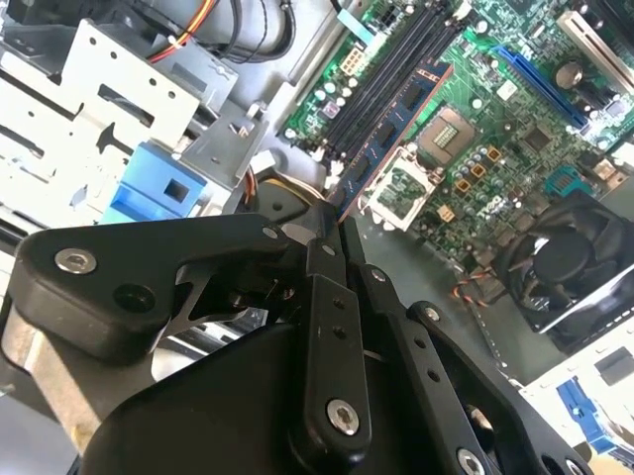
Is point 364,219 less than 20 centimeters away from where the picture was taken? Write 1 for yes and 0 for no.

0

How far into the scene is the motherboard seen at 396,129, counting from the camera?

about 14.1 centimeters

Checking: how far is the motherboard seen at 396,129 from point 45,243?

about 11.3 centimeters

Need to know the nearer one: point 488,165 or point 399,379.

point 399,379

